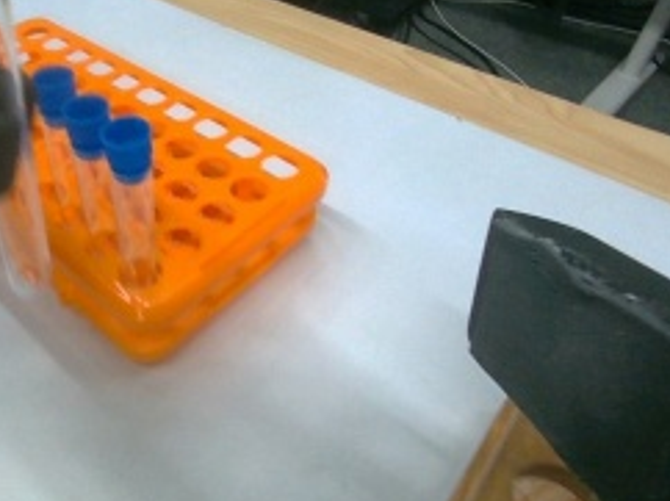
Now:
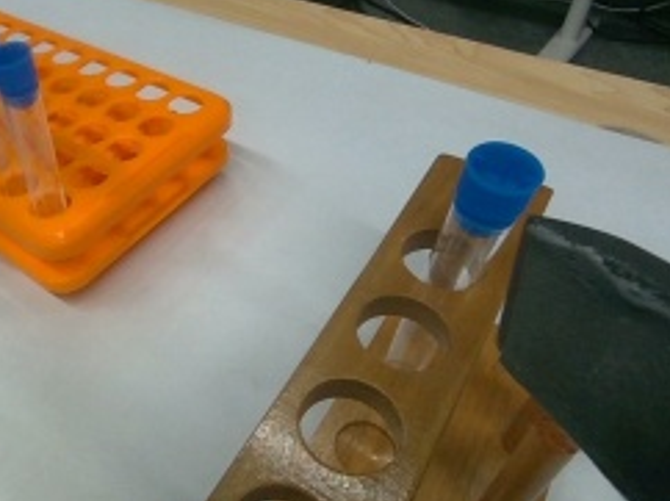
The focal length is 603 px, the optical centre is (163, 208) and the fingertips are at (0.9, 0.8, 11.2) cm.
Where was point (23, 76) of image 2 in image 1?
[140, 157]
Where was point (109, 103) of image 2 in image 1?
[199, 156]
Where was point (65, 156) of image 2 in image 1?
[153, 212]
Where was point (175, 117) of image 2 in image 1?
[271, 180]
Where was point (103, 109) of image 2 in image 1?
[193, 162]
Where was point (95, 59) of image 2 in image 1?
[182, 101]
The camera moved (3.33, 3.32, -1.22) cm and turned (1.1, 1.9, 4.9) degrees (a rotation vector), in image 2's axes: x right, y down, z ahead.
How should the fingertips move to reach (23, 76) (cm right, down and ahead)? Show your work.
Same point in image 1: (140, 157)
Lens distortion: small
With the camera's turn undone = (140, 157) rotated by (-1.1, -1.9, -4.9) degrees = (116, 172)
Shift in y = 172 - 76 = 96 px
Pixels from centre = 172 - 208 = -36 px
Depth = (focal length · move down - pixels from centre · move ahead) / shift = (603 · 3.32 - (-36) · (-1.22)) / 96 = (2001.96 - 43.92) / 96 = 1958.04 / 96 = 20.4 cm
Right of the camera = (x - centre x) · depth / focal length = (23 - 163) · 20.4 / 603 = -4.7 cm
Down from the camera = (y - centre y) · depth / focal length = (76 - 208) · 20.4 / 603 = -4.5 cm
From the fingertips = (right, down, depth) - fingertips = (-4.7, -4.5, 20.4) - (0.9, 0.8, 11.2) = (-5.6, -5.3, 9.2) cm
Between the fingers? no
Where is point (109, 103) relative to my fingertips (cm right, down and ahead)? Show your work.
Same point in image 1: (199, 156)
Lens distortion: small
With the camera's turn undone = (199, 156) rotated by (-1.1, -1.9, -4.9) degrees = (175, 166)
Shift in x = 175 - 109 = 66 px
Pixels from centre = 175 - 163 = 12 px
Depth = (focal length · move right - pixels from centre · move ahead) / shift = (603 · 3.33 - 12 · (-1.22)) / 66 = (2007.99 - (-14.64)) / 66 = 2022.63 / 66 = 30.6 cm
Right of the camera = (x - centre x) · depth / focal length = (109 - 163) · 30.6 / 603 = -2.7 cm
Down from the camera = (y - centre y) · depth / focal length = (103 - 208) · 30.6 / 603 = -5.3 cm
From the fingertips = (right, down, depth) - fingertips = (-2.7, -5.3, 30.6) - (0.9, 0.8, 11.2) = (-3.6, -6.1, 19.4) cm
Between the fingers? no
